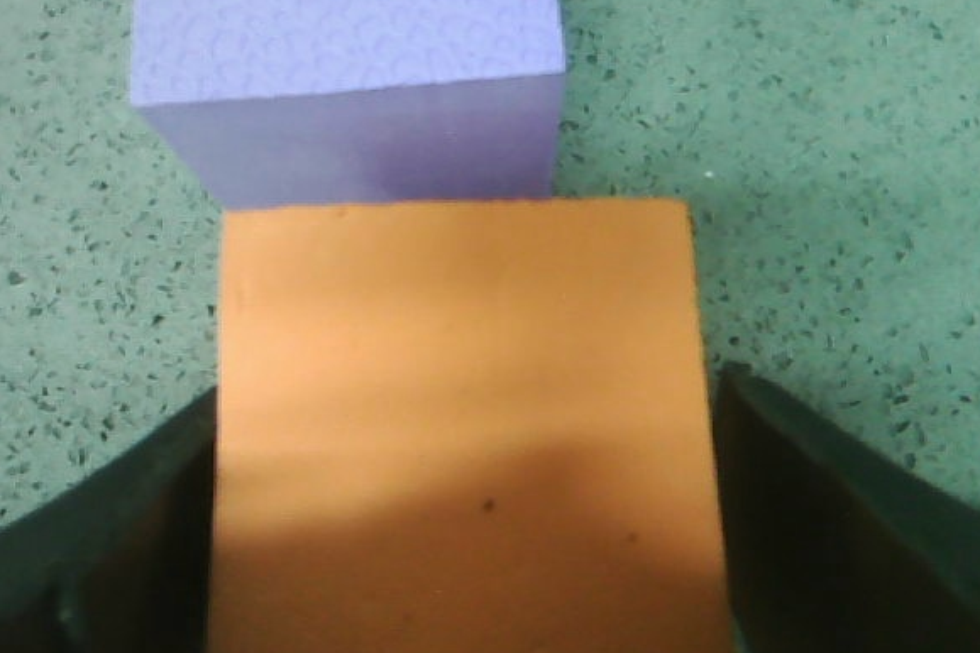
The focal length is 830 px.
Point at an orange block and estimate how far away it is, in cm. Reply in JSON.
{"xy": [467, 494], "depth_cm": 8.9}
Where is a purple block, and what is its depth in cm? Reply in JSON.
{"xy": [351, 34], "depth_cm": 11.4}
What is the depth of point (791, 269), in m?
0.16
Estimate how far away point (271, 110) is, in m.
0.12
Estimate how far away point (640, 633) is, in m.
0.09
